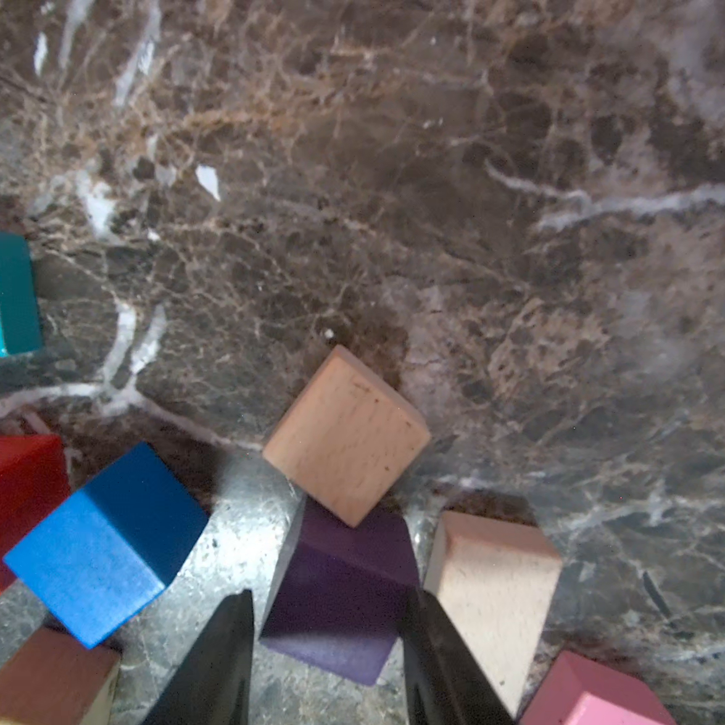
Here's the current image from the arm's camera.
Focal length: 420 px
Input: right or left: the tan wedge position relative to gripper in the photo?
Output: Right
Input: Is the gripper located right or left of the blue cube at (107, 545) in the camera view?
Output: Right
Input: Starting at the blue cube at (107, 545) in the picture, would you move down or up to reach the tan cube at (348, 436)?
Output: Up
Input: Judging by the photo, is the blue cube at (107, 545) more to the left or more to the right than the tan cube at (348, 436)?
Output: Left
